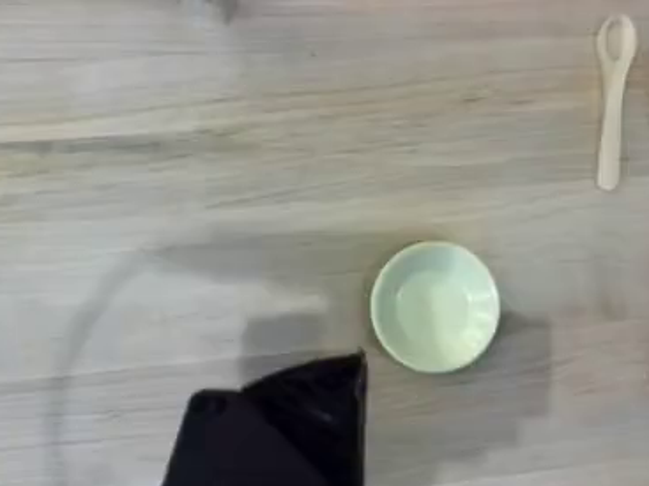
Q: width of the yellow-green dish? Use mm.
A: 82
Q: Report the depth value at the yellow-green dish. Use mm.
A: 398
